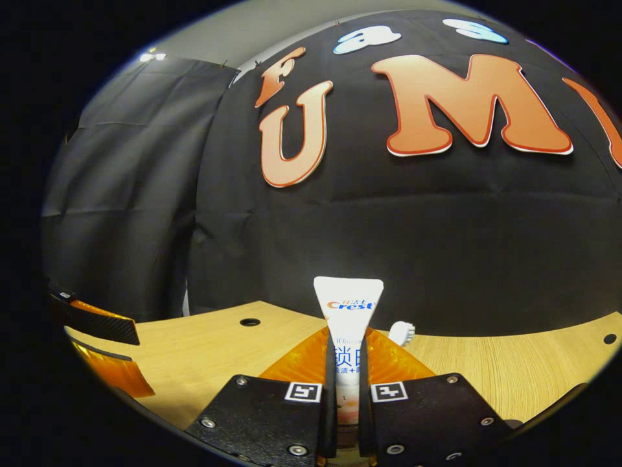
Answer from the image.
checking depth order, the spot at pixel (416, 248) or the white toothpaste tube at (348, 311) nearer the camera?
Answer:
white toothpaste tube at (348, 311)
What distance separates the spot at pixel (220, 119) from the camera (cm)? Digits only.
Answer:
70.9
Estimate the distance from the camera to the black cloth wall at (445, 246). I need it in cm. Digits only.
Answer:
27.0
